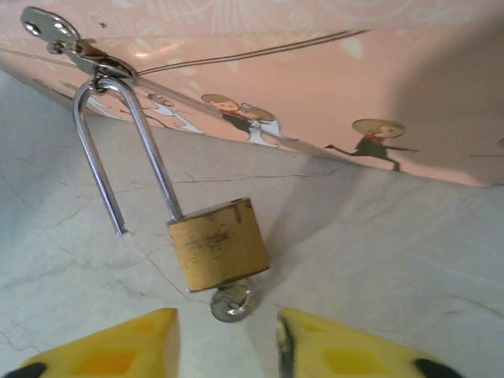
Q: If the image were flipped left-to-right, on which side of the clasp at (80, 49) would the key at (231, 303) be, right or left?
(1) right (2) left
A: (2)
Q: To tow the clasp at (80, 49) farther from the key at (231, 303), which way should the robot drag it, left or right?
(1) left (2) right
A: (1)
